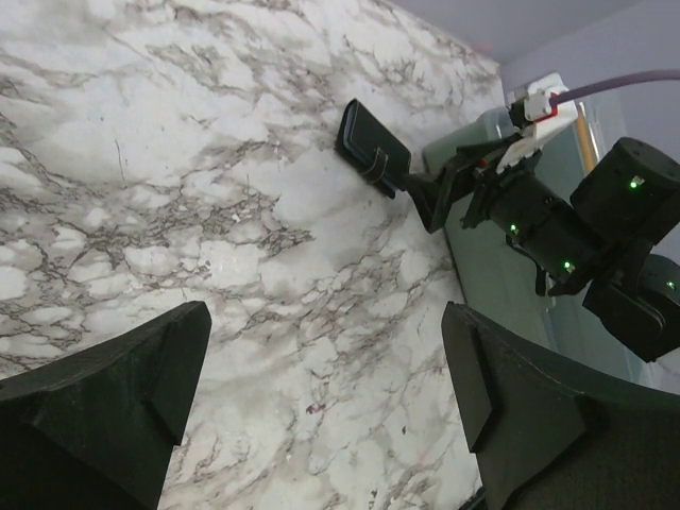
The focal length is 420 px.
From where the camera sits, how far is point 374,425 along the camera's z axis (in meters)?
0.465

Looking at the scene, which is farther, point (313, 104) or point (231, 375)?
point (313, 104)

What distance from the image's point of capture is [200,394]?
331 mm

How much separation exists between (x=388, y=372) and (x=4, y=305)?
0.370 meters

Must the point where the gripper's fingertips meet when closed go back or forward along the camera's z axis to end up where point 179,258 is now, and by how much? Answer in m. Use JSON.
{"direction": "forward", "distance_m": 0.183}

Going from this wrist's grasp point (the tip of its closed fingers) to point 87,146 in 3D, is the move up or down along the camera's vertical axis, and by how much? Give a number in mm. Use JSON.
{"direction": "up", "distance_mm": 100}

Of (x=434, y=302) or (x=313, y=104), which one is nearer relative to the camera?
(x=313, y=104)

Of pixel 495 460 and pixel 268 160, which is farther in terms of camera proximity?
pixel 268 160

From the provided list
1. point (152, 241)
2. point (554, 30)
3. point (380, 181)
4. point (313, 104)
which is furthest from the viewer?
point (554, 30)

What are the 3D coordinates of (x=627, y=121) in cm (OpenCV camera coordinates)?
(50.2, -24.5, 72.8)

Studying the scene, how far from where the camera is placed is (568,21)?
2.397 ft

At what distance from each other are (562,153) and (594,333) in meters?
0.231

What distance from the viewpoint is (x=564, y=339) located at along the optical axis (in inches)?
21.56

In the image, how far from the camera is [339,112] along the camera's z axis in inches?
19.13

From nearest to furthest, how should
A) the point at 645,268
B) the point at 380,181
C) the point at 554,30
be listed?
the point at 645,268 < the point at 380,181 < the point at 554,30

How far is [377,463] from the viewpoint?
1.515 ft

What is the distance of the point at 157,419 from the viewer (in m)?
0.109

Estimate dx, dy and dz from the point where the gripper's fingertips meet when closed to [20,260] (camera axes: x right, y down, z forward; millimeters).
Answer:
(-198, -18, 111)

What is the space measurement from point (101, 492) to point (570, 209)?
1.284ft

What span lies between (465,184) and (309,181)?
159mm

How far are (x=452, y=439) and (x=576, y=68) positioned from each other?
0.701 m

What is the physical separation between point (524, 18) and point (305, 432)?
74.0 centimetres

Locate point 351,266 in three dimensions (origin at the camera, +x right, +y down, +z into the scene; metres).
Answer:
(0.008, 0.007, 0.470)

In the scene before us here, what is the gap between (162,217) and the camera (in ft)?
1.070

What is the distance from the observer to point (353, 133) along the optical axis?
461mm

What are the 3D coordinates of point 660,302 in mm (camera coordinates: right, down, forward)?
(250, 33, 325)

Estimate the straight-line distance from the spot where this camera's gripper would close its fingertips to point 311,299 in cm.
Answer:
27.6
